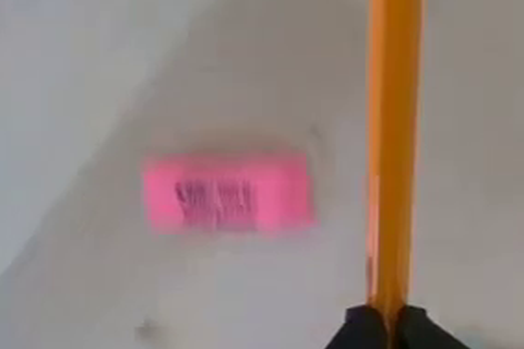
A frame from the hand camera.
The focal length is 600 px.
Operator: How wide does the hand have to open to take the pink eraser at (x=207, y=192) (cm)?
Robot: 2.1
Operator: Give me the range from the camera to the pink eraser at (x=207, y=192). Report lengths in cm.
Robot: 17.6
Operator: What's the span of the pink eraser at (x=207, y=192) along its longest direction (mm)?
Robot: 50
